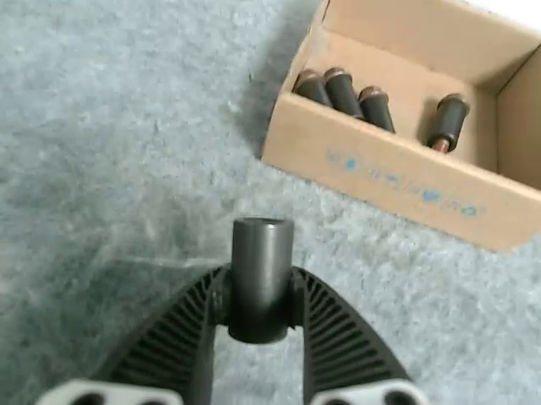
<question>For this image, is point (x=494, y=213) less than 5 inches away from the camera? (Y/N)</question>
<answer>N</answer>
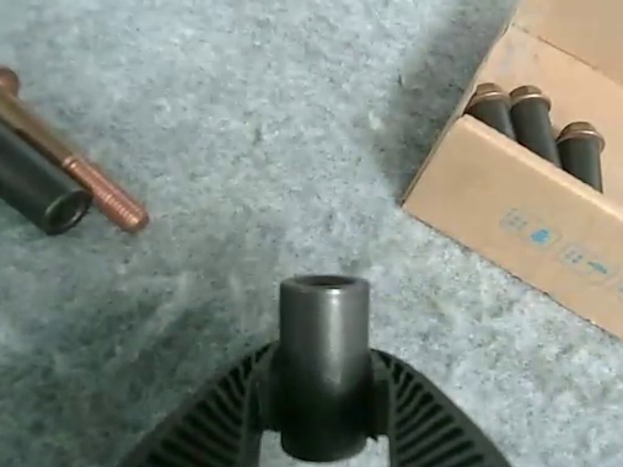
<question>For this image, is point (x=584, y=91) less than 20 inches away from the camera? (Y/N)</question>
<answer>Y</answer>
